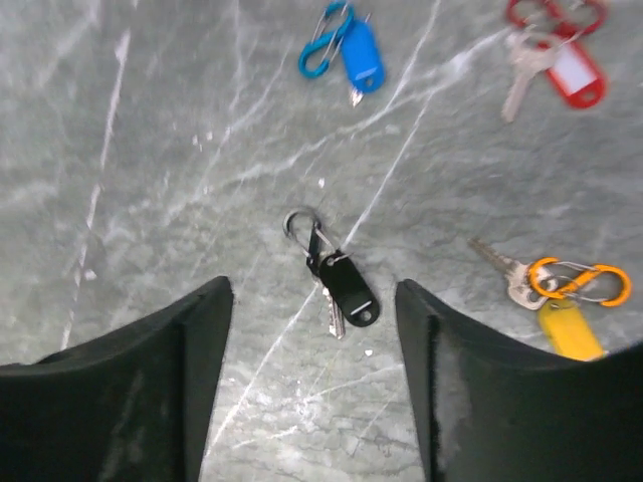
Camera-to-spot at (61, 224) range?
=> About 0.285m.
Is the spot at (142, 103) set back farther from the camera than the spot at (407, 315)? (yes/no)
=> Yes.
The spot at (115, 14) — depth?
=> About 0.285m.
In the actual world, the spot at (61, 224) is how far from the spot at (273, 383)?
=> About 0.193m.
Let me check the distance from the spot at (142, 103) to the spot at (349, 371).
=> About 0.230m.
